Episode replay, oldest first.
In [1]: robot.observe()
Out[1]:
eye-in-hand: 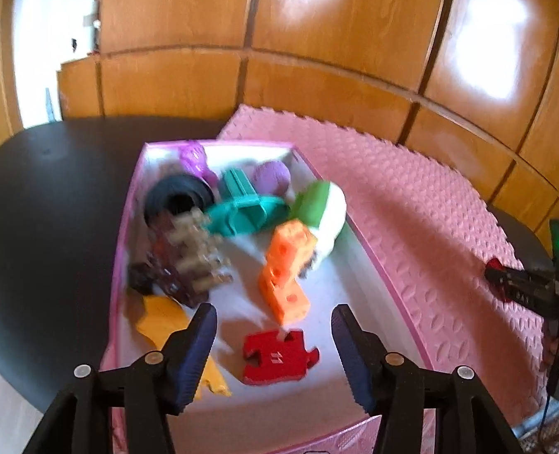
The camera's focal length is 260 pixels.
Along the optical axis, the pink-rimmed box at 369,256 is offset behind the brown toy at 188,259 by 6.2 cm.
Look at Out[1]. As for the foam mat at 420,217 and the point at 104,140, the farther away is the point at 104,140.
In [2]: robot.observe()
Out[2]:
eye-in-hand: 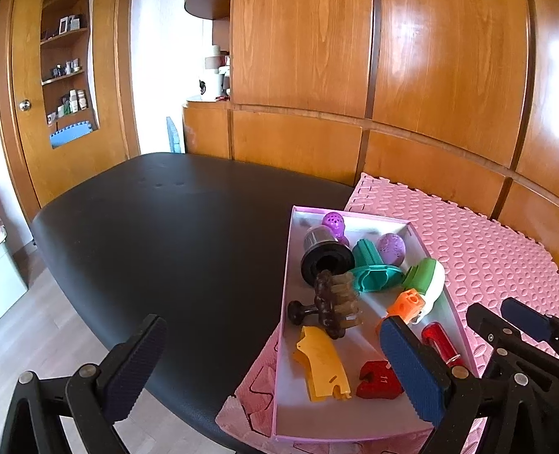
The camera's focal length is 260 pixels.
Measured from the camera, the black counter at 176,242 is 39.6 cm away.
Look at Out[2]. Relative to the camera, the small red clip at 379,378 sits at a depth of 17.1 cm.
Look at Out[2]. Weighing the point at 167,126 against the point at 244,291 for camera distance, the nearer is the point at 244,291.
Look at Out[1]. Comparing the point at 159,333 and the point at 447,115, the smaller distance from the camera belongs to the point at 159,333.
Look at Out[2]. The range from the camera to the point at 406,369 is 7.6 cm.
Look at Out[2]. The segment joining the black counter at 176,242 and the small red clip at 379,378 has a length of 35.3 cm.
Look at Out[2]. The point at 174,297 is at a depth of 29.8 cm.
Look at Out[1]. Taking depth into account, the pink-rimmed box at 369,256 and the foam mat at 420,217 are 18.5 cm apart.
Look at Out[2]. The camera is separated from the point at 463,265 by 33.3 cm.
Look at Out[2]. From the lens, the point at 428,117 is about 46.3 cm away.
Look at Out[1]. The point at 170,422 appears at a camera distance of 10.4 cm.
